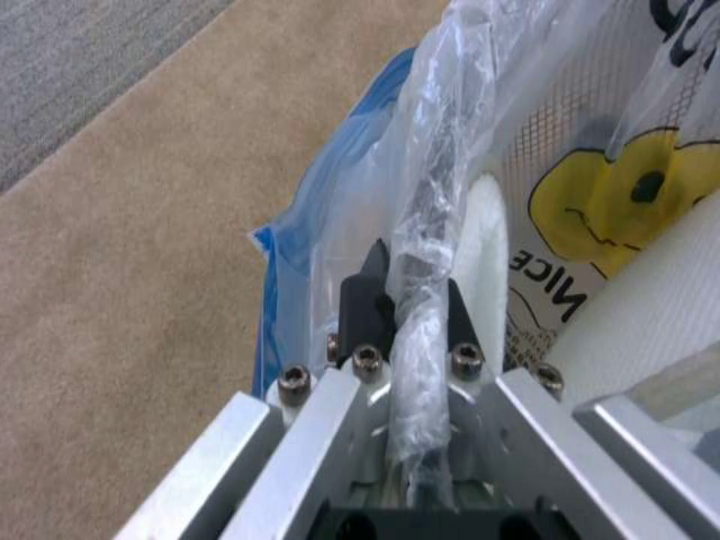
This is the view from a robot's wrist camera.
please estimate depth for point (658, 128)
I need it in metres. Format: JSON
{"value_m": 0.159}
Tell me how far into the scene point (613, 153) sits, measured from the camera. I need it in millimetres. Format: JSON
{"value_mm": 172}
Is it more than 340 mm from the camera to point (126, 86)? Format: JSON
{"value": true}
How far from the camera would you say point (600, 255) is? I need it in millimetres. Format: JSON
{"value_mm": 206}
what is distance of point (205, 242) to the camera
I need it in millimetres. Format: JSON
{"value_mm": 488}
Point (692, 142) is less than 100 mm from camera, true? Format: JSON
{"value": false}
